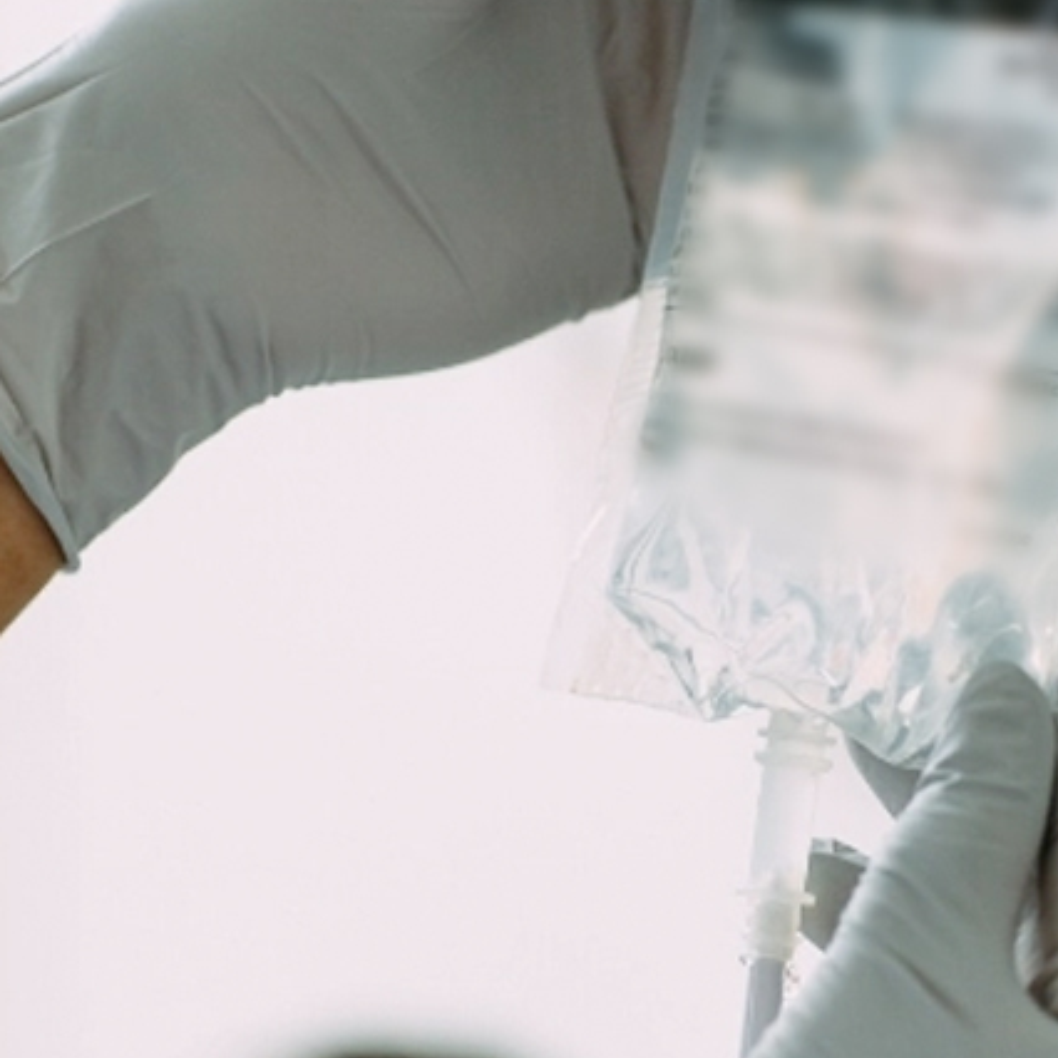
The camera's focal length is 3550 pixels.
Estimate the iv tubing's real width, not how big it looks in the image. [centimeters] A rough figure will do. 1
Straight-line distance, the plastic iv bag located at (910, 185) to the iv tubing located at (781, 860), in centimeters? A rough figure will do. 11
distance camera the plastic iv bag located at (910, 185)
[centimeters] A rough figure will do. 59
